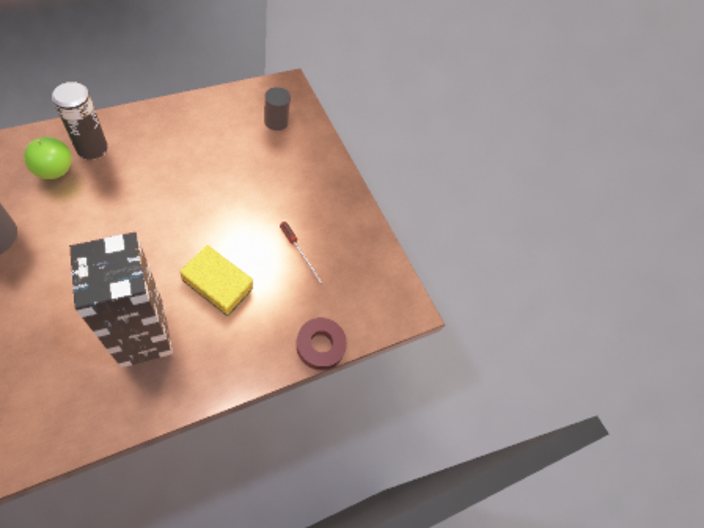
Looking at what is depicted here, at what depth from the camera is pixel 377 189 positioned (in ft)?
6.41

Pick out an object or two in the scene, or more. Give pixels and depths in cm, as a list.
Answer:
- box (120, 299): 50.3 cm
- can (80, 120): 73.0 cm
- sponge (217, 280): 72.2 cm

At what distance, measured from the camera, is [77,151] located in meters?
0.80

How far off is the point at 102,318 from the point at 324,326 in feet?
1.02

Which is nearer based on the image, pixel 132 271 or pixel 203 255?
pixel 132 271

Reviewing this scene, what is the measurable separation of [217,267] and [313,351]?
7.36 inches

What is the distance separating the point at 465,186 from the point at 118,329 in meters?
1.69

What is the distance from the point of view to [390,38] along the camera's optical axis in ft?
7.87

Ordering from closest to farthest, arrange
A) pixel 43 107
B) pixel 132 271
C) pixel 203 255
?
pixel 132 271 < pixel 203 255 < pixel 43 107

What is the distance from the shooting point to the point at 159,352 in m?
0.67

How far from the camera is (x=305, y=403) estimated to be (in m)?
1.53

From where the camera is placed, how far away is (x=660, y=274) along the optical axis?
1.99m

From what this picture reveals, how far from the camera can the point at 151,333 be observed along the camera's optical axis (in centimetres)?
60.7

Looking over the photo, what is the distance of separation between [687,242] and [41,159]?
224.9 cm

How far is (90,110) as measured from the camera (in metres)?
0.73

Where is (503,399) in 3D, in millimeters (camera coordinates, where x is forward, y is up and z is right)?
(1651, -419, 465)

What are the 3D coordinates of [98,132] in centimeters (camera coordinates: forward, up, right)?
(77.8, 21.8, -42.4)
